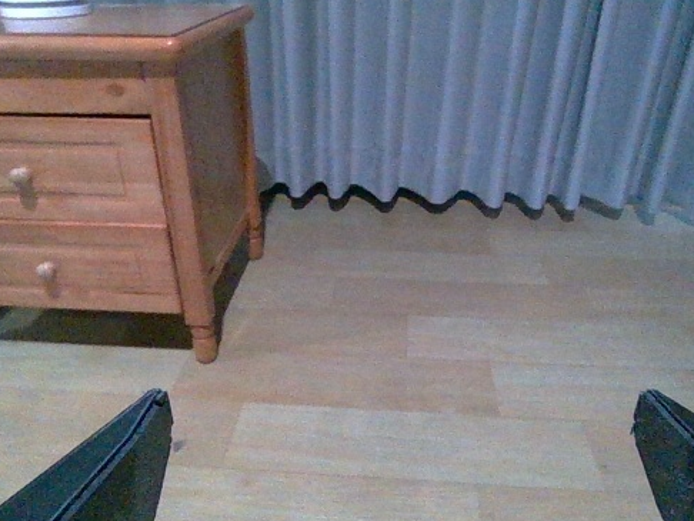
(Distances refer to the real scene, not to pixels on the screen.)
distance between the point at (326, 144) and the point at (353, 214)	21.1 cm
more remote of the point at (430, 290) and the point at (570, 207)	The point at (570, 207)
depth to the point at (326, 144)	129.5 cm
